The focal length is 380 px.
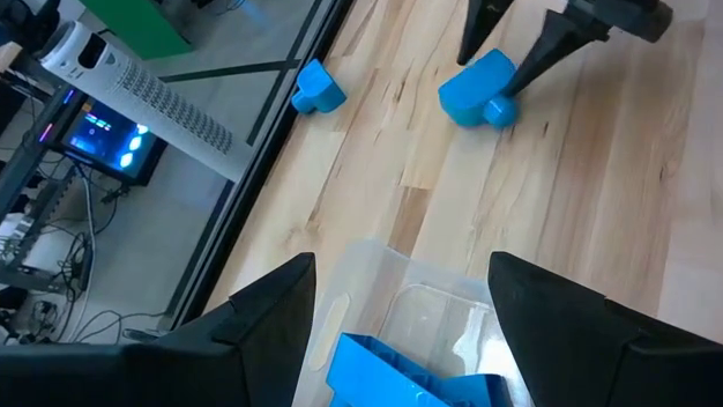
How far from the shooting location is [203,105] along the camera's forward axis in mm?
2464

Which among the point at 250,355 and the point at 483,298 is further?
the point at 483,298

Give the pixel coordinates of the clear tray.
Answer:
(375, 272)

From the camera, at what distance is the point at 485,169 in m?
0.326

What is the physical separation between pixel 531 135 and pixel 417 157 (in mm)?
105

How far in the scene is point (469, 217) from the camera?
315 mm

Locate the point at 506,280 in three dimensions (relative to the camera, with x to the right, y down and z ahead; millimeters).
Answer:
(37, 20, 94)

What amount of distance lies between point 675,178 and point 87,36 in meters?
1.360

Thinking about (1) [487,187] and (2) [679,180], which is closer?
(2) [679,180]

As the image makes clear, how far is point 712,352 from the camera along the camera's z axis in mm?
44

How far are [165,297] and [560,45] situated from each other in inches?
79.91

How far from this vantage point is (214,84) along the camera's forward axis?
2.518 m

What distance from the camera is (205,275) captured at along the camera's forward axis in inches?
16.87

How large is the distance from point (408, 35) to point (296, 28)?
2.087m

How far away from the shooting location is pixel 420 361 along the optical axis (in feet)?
0.934

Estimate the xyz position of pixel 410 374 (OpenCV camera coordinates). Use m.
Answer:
(0.032, 0.111, 0.242)

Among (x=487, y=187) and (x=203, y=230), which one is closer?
(x=487, y=187)

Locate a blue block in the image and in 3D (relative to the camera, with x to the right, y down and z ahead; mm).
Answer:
(392, 376), at (19, 105, 226)

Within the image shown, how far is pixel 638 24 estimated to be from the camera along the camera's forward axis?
22.5 centimetres
